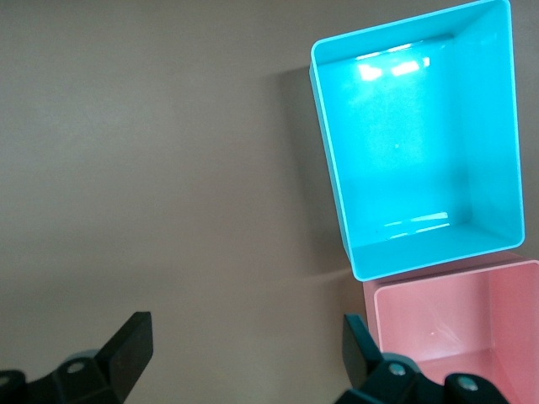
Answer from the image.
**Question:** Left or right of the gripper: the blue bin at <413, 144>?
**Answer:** Should be right.

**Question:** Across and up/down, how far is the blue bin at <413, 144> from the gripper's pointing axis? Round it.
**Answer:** Go 24 centimeters right and 11 centimeters up.

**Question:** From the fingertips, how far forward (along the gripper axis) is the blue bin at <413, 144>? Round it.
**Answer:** About 36 centimeters, forward only.

